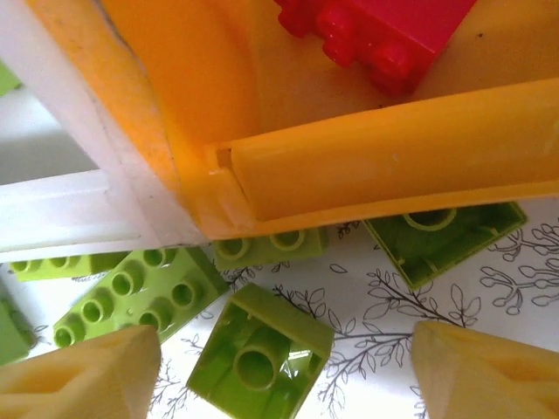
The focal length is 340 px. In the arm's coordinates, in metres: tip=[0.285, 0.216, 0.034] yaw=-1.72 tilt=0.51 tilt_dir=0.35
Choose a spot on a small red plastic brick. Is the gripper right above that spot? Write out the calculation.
Small red plastic brick: pixel (396, 37)
Where the gripper would land: (288, 335)
Error right in the picture ≈ 0.030 m
Error up in the picture ≈ 0.072 m
Picture right, in the arm's axes = (cos(yaw), sin(yaw)) = (cos(-1.72), sin(-1.72)) = (-0.149, -0.989)
Picture up, in the arm's axes = (-sin(yaw), cos(yaw)) = (0.989, -0.149)
Move = error right * picture right + error up * picture up = 0.030 * (-0.149, -0.989) + 0.072 * (0.989, -0.149) = (0.067, -0.040) m
Target = tip + move = (0.285, 0.216) + (0.067, -0.040) = (0.352, 0.176) m
Distance to move = sqrt(0.067^2 + (-0.040)^2) = 0.078 m
Lined up (within 0.02 m)? 0.078 >= 0.02, so no
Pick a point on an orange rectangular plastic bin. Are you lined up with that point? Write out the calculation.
Orange rectangular plastic bin: pixel (284, 139)
Where the gripper would land: (288, 335)
Error right in the picture ≈ 0.007 m
Error up in the picture ≈ 0.049 m
Picture right, in the arm's axes = (cos(yaw), sin(yaw)) = (cos(-1.72), sin(-1.72)) = (-0.149, -0.989)
Picture up, in the arm's axes = (-sin(yaw), cos(yaw)) = (0.989, -0.149)
Move = error right * picture right + error up * picture up = 0.007 * (-0.149, -0.989) + 0.049 * (0.989, -0.149) = (0.047, -0.014) m
Target = tip + move = (0.285, 0.216) + (0.047, -0.014) = (0.332, 0.202) m
Distance to move = sqrt(0.047^2 + (-0.014)^2) = 0.049 m
Lined up (within 0.02 m)? 0.049 >= 0.02, so no
